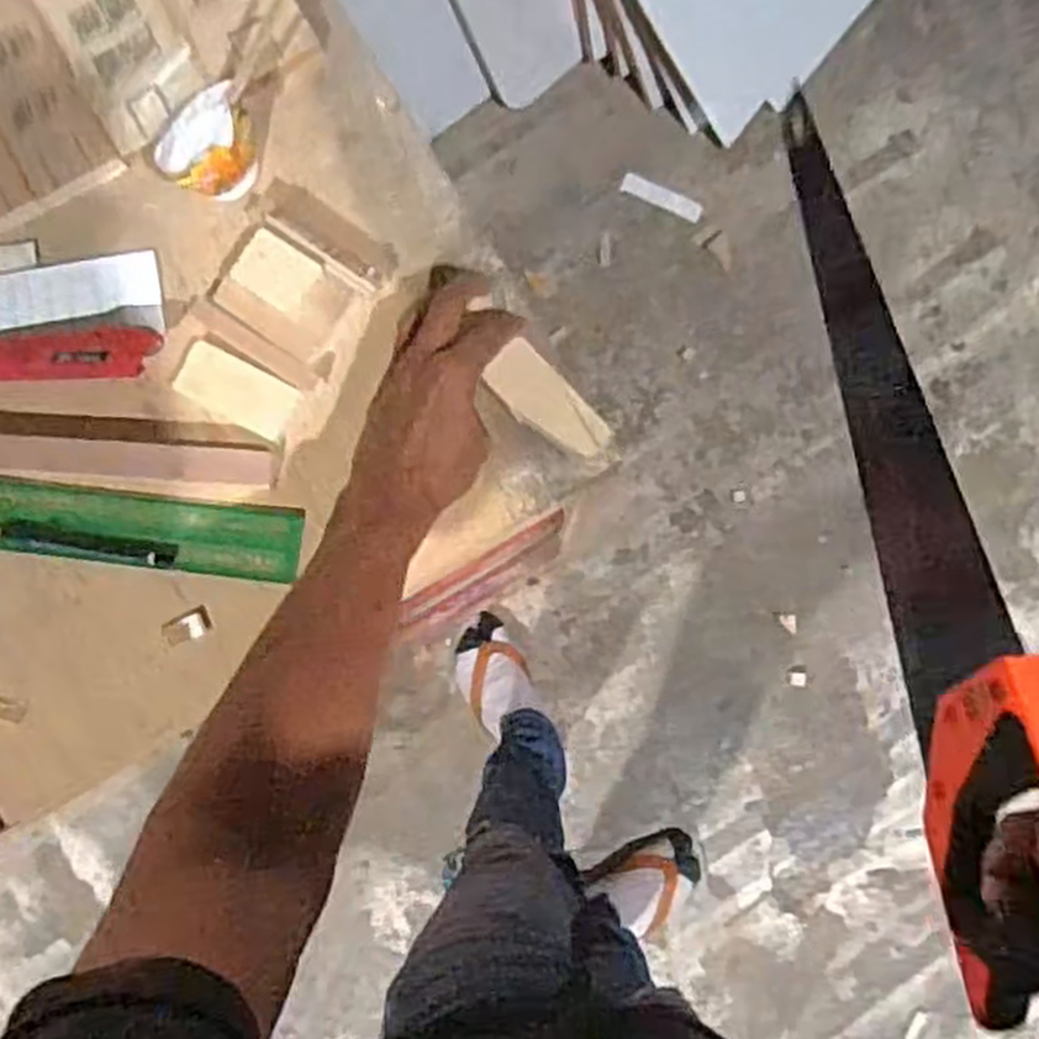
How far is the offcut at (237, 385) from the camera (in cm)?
62.3
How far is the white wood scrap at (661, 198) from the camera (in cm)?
142.6
